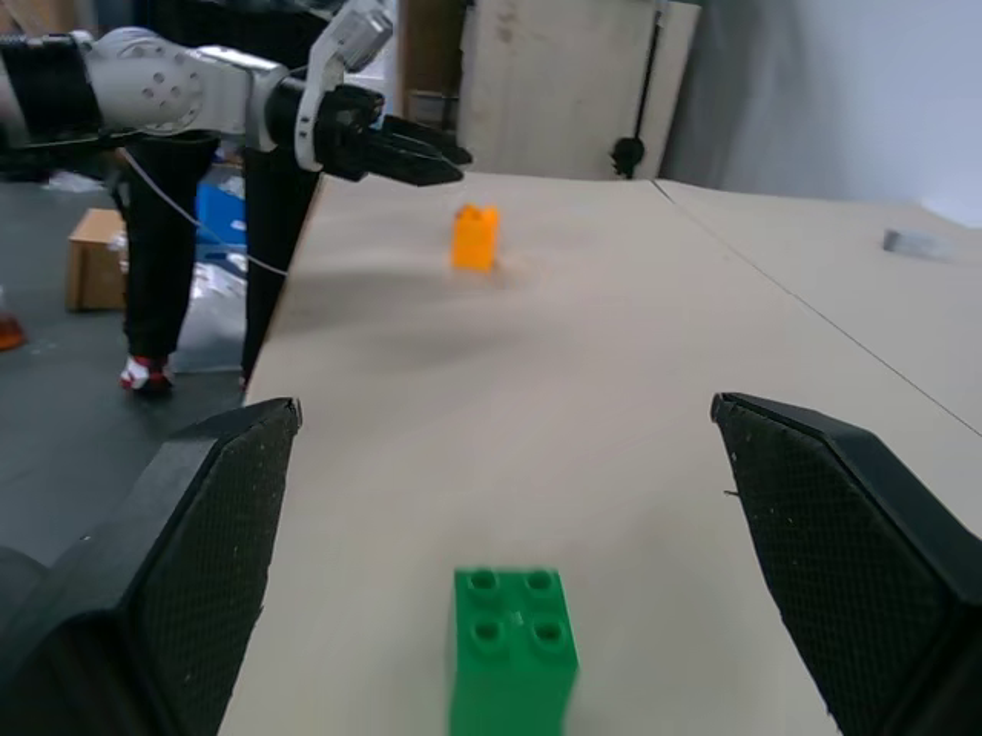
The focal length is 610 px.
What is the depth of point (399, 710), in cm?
18.0
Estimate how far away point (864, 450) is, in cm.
7.3
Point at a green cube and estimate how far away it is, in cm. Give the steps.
Position in the image: (516, 644)
Edges: (454, 651), (575, 654)
Apparent span = √((575 − 454)² + (654 − 651)²) = 121 px
Actual span ≈ 3.1 cm
Depth = focal length × actual span / apparent span = 610 × 3.1 / 121 = 15.6 cm
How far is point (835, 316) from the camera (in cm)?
46.3
